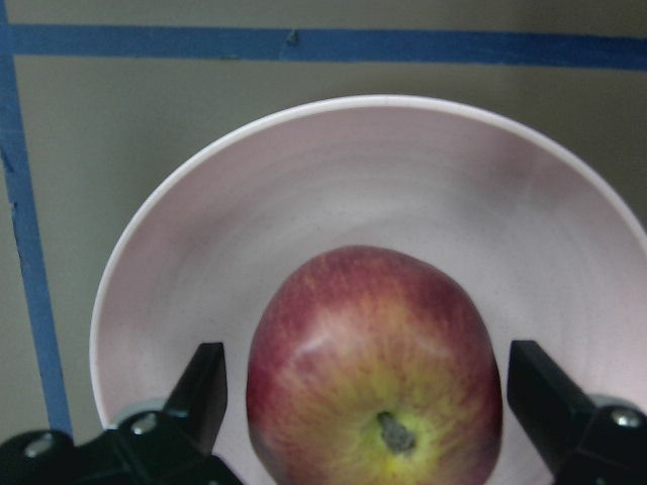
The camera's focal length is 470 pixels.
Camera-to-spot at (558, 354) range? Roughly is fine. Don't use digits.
one hundred seventy-eight millimetres

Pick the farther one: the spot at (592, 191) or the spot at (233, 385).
the spot at (233, 385)

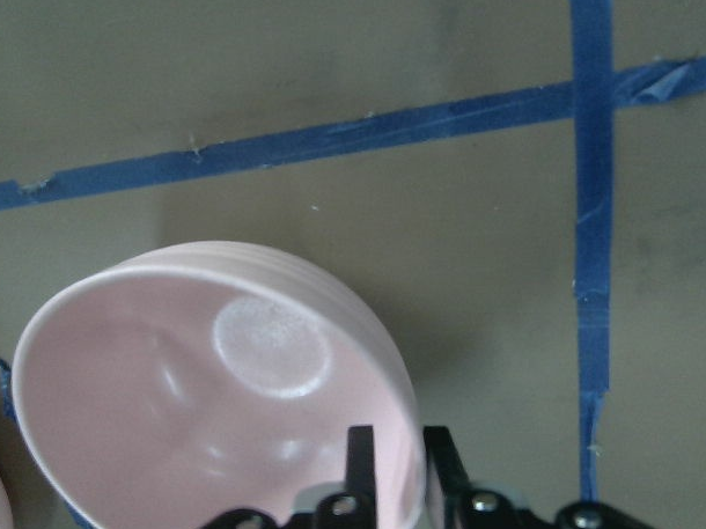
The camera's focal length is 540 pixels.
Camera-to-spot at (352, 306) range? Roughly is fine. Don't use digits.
one hundred fifty-seven millimetres

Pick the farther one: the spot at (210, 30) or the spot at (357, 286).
the spot at (357, 286)

